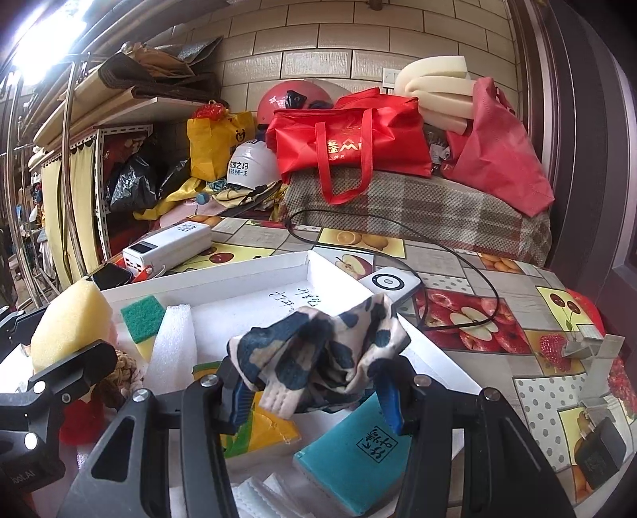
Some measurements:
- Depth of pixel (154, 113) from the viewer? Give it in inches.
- 23.1 in
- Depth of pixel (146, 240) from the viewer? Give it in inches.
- 12.3 in
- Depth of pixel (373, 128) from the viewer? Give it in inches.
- 18.1 in
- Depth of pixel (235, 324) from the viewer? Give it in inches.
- 8.8 in
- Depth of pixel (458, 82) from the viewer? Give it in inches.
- 15.9 in
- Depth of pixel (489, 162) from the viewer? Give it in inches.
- 16.3 in
